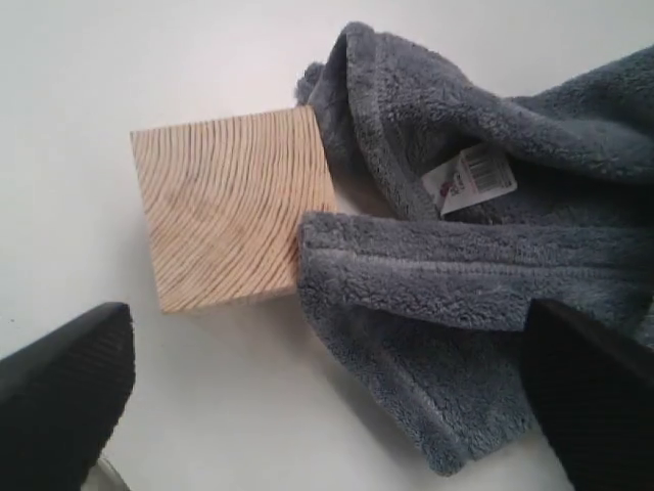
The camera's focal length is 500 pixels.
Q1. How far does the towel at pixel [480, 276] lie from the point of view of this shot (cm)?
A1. 22.5

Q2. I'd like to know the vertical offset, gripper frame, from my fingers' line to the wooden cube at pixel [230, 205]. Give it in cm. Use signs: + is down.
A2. -0.5

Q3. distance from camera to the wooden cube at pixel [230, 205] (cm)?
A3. 21.2

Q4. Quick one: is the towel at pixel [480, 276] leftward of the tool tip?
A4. no

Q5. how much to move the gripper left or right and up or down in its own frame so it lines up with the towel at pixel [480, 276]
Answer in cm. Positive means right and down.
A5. (6.8, 3.0)

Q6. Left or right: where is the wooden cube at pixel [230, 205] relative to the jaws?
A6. left

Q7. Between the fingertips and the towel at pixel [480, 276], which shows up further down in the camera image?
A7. the fingertips

